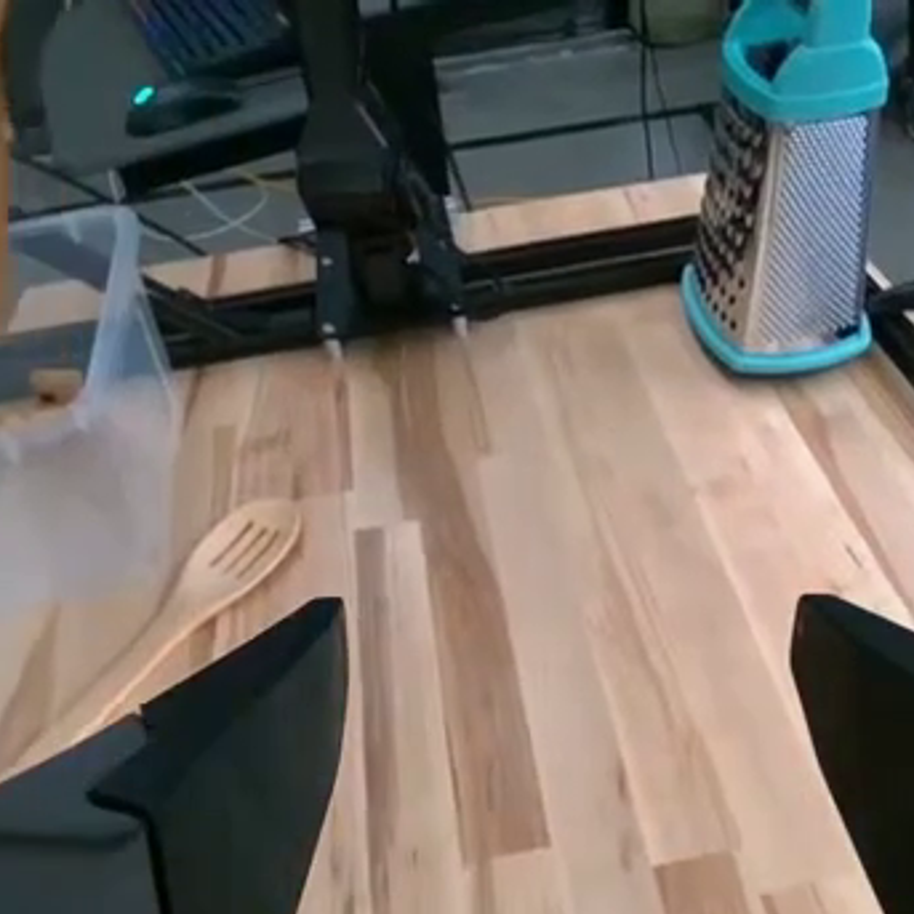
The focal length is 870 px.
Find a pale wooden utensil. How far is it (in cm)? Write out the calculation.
Position in the image: (241, 550)
Edges: (22, 754), (292, 504)
Size in the image = √((292 − 22)² + (754 − 504)²) = 368 px
Physical size ≈ 21.7 cm
Distance = focal length × physical size / size in the image = 870 × 21.7 / 368 = 51.3 cm
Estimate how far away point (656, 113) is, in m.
3.17
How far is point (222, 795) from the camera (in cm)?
6.7
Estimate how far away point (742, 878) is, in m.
0.39
